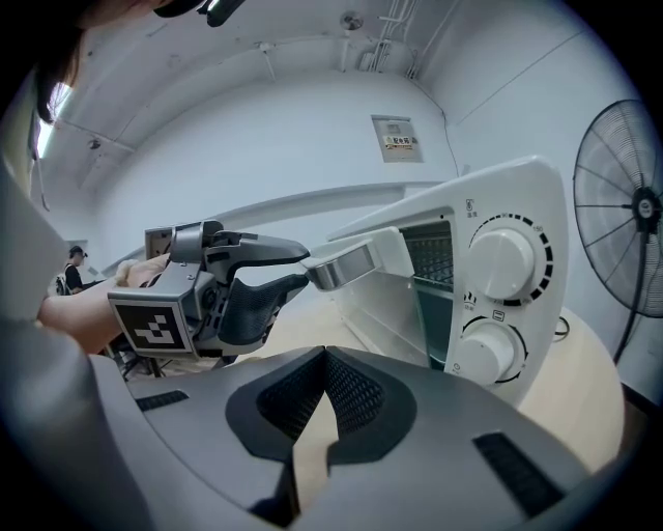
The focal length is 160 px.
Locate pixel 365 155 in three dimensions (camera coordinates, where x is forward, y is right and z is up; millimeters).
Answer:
(1169, 310, 983)

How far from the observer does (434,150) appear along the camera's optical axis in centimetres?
116.4

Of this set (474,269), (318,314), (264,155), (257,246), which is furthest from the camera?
(264,155)

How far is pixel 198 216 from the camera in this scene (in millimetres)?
1176

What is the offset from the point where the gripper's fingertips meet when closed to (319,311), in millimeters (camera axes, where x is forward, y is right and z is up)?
(486, -32, -116)

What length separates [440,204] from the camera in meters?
0.09

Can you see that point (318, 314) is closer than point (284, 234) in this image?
Yes

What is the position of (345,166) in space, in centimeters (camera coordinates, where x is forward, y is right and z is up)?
(117.8, 13.4, 85.6)

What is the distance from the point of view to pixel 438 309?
0.955ft

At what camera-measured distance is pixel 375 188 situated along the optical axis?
1299 mm

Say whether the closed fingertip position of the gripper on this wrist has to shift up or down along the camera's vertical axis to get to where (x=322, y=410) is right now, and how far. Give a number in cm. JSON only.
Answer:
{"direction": "down", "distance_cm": 17.0}

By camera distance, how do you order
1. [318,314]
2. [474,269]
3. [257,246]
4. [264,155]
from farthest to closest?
[264,155] → [318,314] → [257,246] → [474,269]

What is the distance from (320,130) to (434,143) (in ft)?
3.74

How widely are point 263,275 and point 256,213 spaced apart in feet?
1.91

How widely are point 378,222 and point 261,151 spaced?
4.973 ft

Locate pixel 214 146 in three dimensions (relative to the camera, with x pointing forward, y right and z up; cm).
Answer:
(109.2, -111.9, 118.7)

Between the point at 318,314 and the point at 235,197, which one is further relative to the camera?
the point at 235,197

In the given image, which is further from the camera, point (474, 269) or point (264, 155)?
point (264, 155)

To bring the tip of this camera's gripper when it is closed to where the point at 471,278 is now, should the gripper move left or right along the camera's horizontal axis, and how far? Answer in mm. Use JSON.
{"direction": "right", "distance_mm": 99}

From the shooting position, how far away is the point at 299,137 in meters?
1.13

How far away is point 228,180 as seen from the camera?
115.0 centimetres

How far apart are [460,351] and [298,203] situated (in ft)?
4.74

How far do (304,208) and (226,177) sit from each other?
78.2 cm

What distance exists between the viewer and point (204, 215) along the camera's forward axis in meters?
1.18

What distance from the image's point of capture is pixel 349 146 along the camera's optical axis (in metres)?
1.16

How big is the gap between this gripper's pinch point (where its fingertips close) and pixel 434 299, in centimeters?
35.0

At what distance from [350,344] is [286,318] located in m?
0.30
